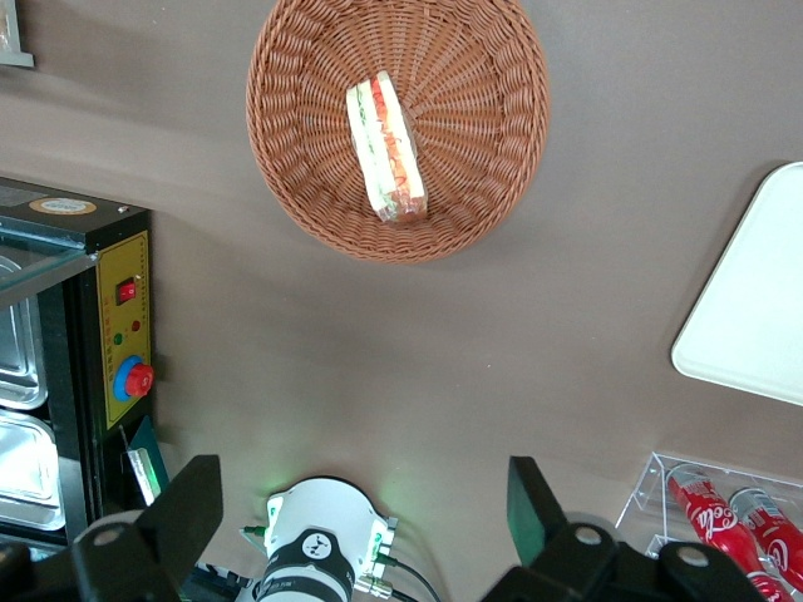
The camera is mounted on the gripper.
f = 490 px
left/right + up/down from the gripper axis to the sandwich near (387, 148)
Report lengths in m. The in-plane displacement from the gripper axis to the sandwich near (387, 148) amounts to 0.002 meters left and 0.149 meters up.
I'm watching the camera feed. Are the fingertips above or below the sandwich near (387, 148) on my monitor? The fingertips appear below the sandwich near (387, 148) in the image.
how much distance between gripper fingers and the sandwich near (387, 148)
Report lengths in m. The straight-line distance between the gripper tips and the sandwich near (387, 148) is 0.344 meters.
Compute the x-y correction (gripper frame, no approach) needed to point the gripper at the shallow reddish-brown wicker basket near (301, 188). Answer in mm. The alignment correction needed for the shallow reddish-brown wicker basket near (301, 188) in the gripper's own frame is 97 millimeters left and 119 millimeters up.
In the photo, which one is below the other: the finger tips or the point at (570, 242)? The finger tips appear below the point at (570, 242) in the photo.
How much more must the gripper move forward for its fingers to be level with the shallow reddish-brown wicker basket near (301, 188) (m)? Along where the gripper points, the separation between its tips and the shallow reddish-brown wicker basket near (301, 188) is 0.389 meters.
